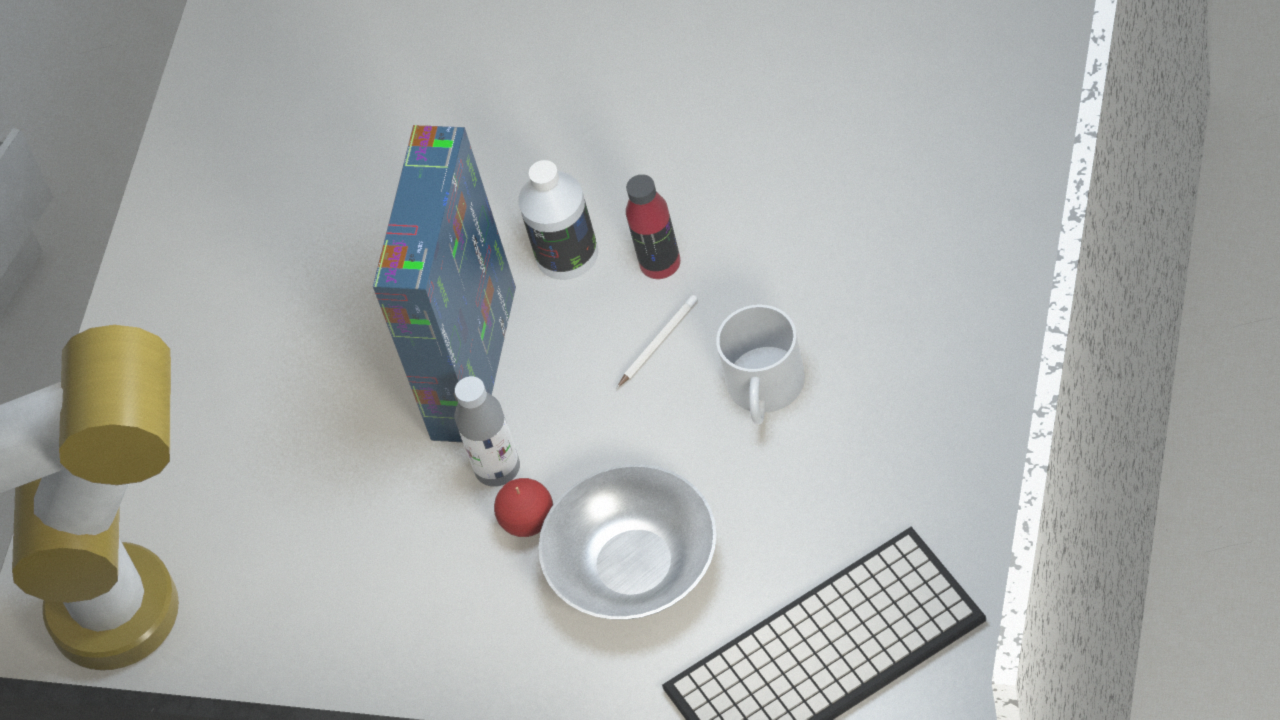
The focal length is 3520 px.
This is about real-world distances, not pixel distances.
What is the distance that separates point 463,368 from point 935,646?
22.25 inches

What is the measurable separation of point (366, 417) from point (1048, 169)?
77.7 centimetres

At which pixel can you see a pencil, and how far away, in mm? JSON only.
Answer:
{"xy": [658, 339], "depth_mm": 3728}

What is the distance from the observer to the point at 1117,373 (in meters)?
3.66

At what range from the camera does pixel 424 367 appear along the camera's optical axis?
141.28 inches

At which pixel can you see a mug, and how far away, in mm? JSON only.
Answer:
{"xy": [760, 359], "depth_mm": 3699}

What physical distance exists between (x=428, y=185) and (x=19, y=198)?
3.707ft

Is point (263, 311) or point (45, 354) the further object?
point (45, 354)

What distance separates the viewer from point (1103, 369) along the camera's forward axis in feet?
11.55

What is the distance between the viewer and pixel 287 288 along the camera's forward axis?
3.85 metres

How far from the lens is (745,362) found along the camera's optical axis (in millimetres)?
3700

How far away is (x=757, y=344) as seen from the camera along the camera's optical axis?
3702mm

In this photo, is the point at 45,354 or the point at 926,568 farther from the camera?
the point at 45,354

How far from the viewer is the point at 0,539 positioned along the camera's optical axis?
14.737 ft

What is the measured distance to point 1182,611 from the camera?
13.693 ft

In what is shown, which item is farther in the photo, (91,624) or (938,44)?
(938,44)

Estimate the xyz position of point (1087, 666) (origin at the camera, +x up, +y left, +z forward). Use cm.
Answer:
(-31.2, -45.5, 358.1)

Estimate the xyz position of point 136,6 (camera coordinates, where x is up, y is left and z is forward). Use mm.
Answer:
(498, 709, 4959)

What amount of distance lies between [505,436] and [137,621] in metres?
0.42
